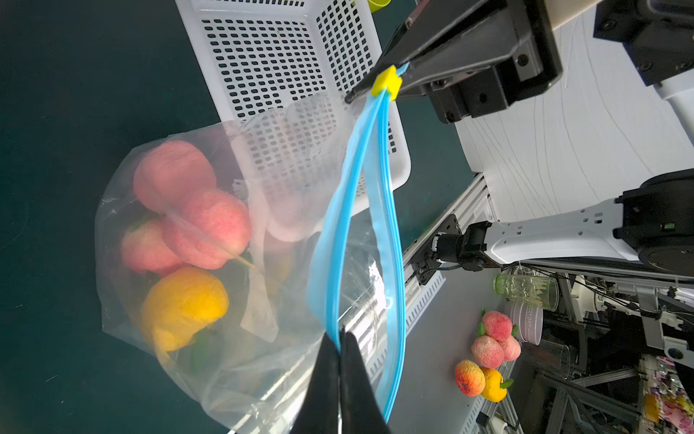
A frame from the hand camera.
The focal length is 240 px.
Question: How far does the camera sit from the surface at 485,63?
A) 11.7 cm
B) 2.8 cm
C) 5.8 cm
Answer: A)

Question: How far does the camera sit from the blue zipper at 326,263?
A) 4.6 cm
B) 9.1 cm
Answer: B)

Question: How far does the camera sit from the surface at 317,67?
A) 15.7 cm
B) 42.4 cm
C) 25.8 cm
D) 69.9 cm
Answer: B)

